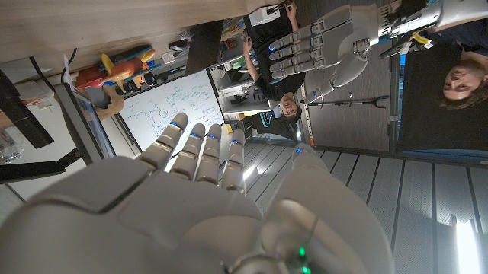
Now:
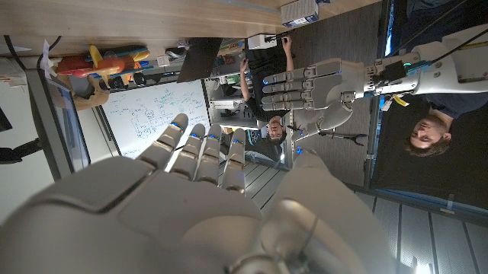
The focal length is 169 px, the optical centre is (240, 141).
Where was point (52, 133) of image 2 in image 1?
[88, 143]
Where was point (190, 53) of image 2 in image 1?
[193, 43]
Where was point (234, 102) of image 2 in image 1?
[242, 87]
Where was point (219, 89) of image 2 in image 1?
[226, 76]
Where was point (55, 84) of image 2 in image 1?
[79, 97]
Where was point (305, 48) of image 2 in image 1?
[310, 14]
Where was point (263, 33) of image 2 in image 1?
[264, 6]
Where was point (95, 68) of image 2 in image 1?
[109, 76]
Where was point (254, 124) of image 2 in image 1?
[265, 105]
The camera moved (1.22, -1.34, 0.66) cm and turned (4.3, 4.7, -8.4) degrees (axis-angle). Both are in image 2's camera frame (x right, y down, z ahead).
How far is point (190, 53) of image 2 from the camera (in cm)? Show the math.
Same point in image 1: (193, 43)
Lens distortion: small, but non-square pixels can throw off triangulation
Depth ≈ 85.0 cm
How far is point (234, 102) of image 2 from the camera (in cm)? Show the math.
Same point in image 1: (242, 87)
Lens distortion: small
Without the rotation = (242, 87) rotated by (-4.3, -4.7, 8.4) degrees = (235, 100)
Shift in y = 100 - 102 = -2 px, too small to triangulate
Depth ≈ 218.7 cm
